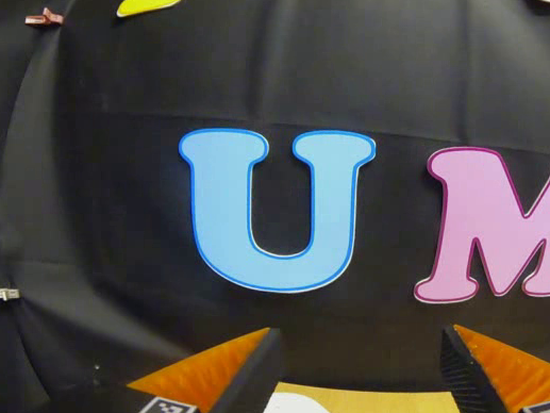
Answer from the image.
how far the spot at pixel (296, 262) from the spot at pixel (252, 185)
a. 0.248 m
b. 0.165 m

b

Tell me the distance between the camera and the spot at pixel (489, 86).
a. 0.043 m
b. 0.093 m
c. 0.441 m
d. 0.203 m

c

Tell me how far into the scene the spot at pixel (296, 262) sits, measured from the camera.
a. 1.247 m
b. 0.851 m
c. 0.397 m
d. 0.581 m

d

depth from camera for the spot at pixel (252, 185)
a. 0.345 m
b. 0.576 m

b

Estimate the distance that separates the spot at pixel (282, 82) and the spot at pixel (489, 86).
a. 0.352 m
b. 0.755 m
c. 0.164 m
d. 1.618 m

a

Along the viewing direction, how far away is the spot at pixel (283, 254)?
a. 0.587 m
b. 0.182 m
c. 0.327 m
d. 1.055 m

a

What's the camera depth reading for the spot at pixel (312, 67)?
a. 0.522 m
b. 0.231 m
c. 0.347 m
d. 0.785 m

a

